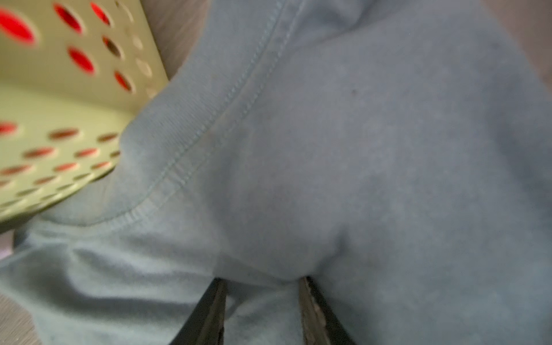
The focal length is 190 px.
**Work out how far the blue-grey cloth at 388,149 is from the camera's viewpoint. [centimetres] Leave out the unit.**
8.0

**camera to pixel 133,15 longer than camera to pixel 474,44? Yes or no?**
yes

**Next, the distance between the cream perforated basket at 59,104 and pixel 133,15. [centimetres] Leave out the unit.**
7.6

**Camera-to-cream perforated basket at 59,104 range, in centimetres? Leave out the unit.**
5.8

**Please compute the straight-line distance between pixel 474,44 and the blue-grey cloth at 388,149. [centimetres] Leave out the unit.**
4.7

